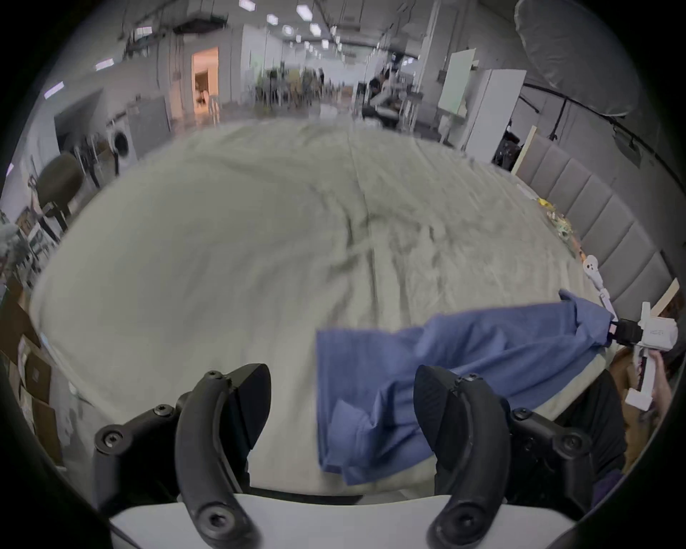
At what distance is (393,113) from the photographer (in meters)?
2.93

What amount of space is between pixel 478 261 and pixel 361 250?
0.637 feet

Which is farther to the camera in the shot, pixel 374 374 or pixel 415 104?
pixel 415 104

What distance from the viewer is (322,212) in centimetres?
29.0

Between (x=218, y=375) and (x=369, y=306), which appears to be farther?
(x=369, y=306)

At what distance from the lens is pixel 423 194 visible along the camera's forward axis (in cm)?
38.2

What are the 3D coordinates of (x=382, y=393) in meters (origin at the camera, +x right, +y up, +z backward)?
(0.032, -0.097, -0.147)

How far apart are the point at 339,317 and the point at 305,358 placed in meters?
0.05

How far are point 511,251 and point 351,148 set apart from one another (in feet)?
1.57

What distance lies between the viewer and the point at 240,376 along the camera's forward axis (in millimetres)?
80

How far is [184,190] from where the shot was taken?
30.7cm

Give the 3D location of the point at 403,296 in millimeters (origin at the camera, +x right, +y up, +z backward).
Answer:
(67, -23, -217)

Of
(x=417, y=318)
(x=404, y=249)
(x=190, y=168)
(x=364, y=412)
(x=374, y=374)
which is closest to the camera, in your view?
(x=364, y=412)

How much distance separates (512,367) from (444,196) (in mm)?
367

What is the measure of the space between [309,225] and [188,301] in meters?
0.18

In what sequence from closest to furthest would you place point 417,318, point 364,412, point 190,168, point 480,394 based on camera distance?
1. point 480,394
2. point 364,412
3. point 417,318
4. point 190,168

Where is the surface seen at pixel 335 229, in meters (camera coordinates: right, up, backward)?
(-0.010, 0.062, -0.269)

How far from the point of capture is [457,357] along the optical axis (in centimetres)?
17.5

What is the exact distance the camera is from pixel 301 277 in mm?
220

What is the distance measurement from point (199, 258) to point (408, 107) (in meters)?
4.99

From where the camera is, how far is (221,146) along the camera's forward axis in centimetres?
46.7

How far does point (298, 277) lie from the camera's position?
0.720ft
